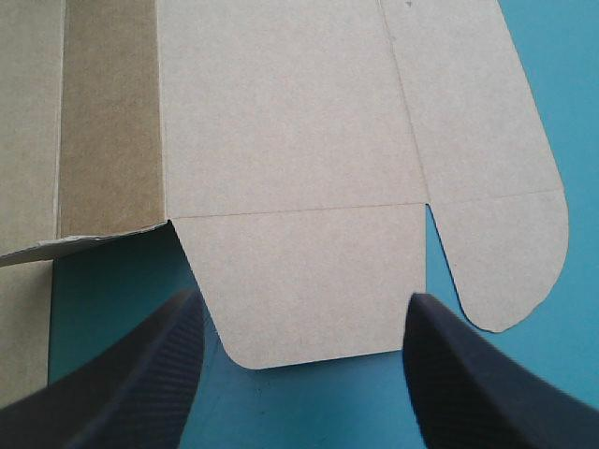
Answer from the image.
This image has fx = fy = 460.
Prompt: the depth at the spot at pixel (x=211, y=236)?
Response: about 0.296 m

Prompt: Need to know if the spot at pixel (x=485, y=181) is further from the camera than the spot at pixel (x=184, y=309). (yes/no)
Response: yes

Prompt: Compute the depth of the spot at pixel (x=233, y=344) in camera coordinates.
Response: about 0.264 m

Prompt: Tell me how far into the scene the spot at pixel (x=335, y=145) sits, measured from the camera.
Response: about 0.354 m

